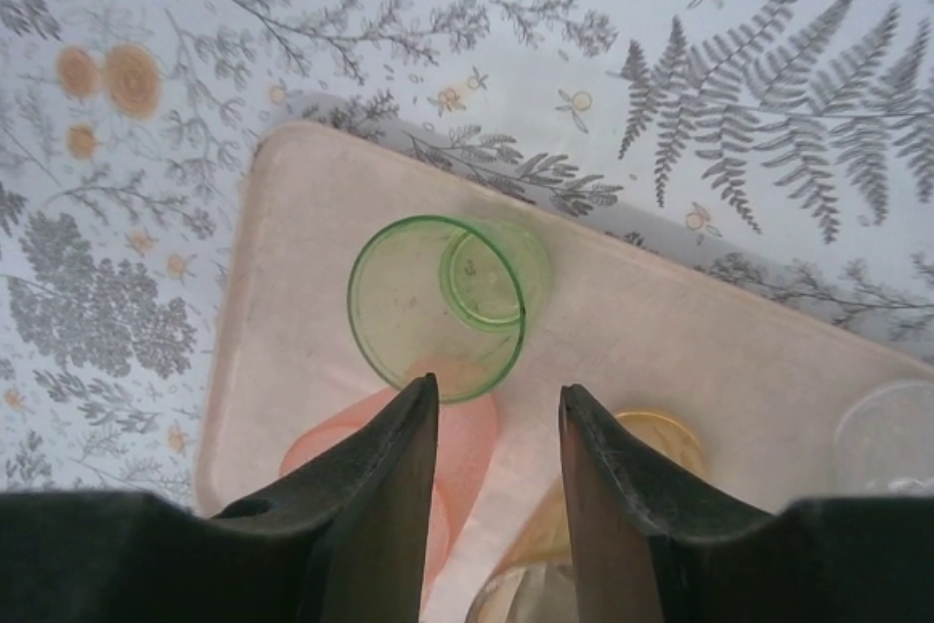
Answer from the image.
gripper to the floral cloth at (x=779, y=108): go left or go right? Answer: right
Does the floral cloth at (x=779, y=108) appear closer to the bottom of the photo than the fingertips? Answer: no
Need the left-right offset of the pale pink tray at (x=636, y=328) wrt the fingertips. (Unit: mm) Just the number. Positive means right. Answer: 63
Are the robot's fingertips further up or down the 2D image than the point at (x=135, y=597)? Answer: up
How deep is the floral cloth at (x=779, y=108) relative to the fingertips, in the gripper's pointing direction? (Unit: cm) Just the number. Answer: 15.2
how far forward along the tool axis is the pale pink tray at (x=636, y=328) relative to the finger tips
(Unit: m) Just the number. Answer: 0.106
